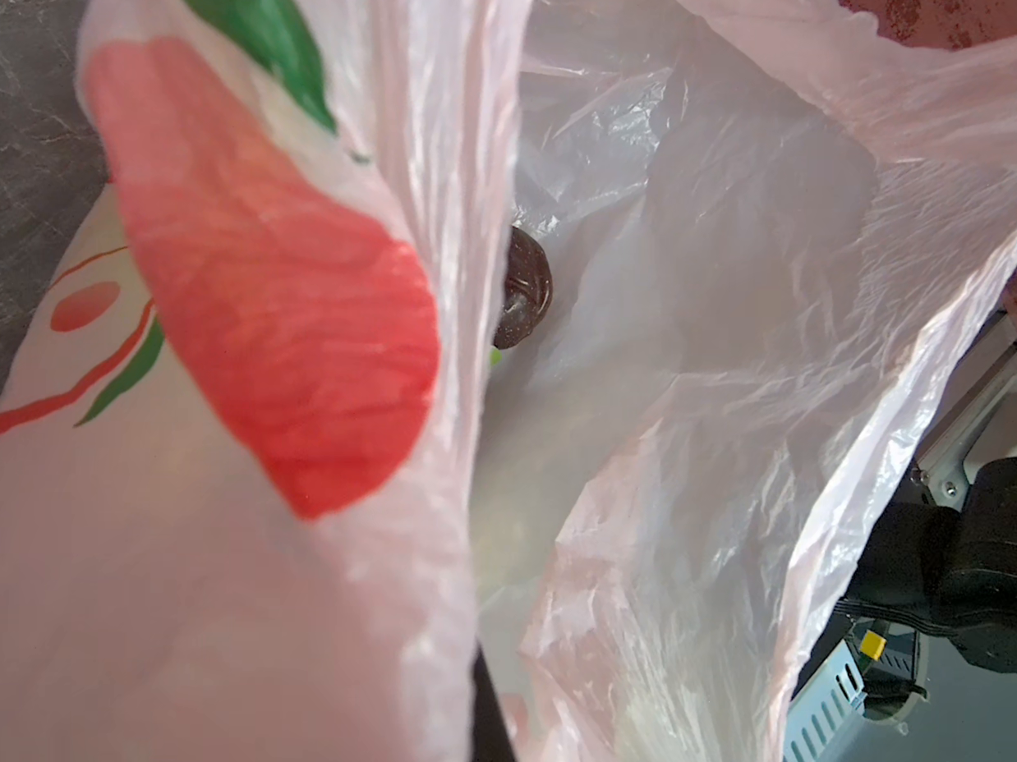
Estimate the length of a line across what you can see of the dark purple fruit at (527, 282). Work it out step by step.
Physical span ≈ 4.8 cm
Endpoints: (518, 343), (535, 240)
Span in the image = √((535 − 518)² + (343 − 240)²) = 104 px
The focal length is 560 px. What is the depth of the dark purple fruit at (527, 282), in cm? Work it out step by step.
Depth = focal length × physical span / span in the image = 560 × 4.8 / 104 = 25.8 cm
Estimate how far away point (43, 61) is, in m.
0.254
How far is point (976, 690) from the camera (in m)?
0.396
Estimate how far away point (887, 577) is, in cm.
27.2
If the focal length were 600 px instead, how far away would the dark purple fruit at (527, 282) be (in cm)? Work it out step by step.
Depth = focal length × physical span / span in the image = 600 × 4.8 / 104 = 27.7 cm
